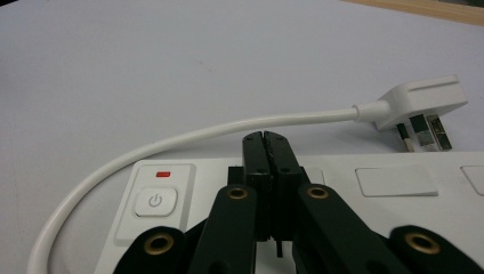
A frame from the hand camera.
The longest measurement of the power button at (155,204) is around 2 centimetres.
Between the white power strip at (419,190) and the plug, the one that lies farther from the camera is the plug.
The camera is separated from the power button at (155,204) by 11 centimetres.
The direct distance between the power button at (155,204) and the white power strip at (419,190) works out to 11 centimetres.
